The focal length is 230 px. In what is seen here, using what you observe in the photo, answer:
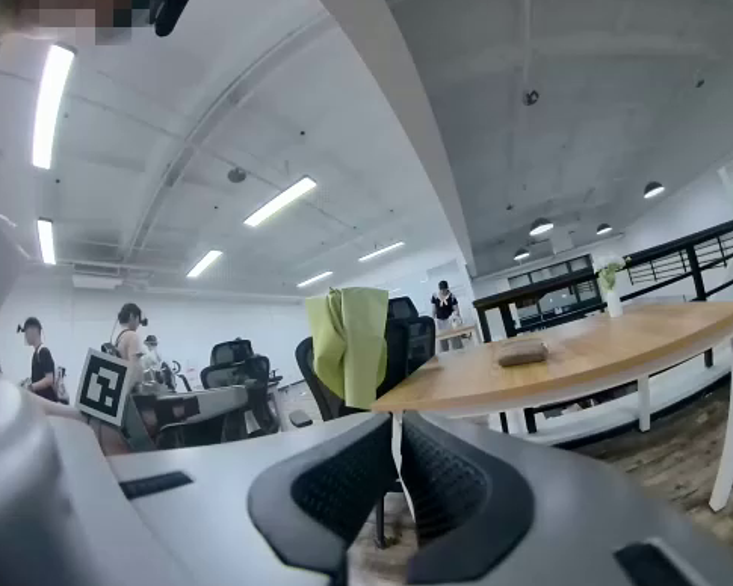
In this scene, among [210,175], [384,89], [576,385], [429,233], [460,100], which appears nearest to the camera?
[576,385]

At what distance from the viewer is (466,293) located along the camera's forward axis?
17.909 ft

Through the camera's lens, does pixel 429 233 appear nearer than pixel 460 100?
No

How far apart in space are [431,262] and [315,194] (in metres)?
3.37

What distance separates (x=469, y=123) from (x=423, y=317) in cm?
312.6

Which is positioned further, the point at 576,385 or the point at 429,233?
the point at 429,233

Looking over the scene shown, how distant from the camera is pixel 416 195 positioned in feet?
15.27

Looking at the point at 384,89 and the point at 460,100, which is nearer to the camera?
the point at 384,89

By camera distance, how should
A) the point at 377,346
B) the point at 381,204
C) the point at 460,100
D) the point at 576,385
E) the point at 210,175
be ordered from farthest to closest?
the point at 381,204 → the point at 210,175 → the point at 460,100 → the point at 377,346 → the point at 576,385

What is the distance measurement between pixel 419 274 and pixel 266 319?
14.498 feet

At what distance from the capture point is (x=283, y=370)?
5905 mm

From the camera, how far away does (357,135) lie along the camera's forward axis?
116.88 inches

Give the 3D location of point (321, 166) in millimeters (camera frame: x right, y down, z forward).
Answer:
(-766, -2022, 3454)

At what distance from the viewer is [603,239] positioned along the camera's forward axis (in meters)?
4.61

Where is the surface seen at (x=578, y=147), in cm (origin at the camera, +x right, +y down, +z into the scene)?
(390.3, -289.2, 282.4)

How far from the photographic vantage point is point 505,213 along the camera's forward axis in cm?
517.7

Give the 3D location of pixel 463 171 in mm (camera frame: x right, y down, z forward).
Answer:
(1728, -2285, 3712)

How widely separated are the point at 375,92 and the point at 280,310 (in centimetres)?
583.8

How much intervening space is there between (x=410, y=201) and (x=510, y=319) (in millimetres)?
4305

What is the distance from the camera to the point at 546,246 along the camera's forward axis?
5439mm

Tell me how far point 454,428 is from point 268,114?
134.82 inches

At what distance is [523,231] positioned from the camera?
19.149ft

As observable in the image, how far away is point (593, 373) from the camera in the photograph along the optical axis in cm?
35.9
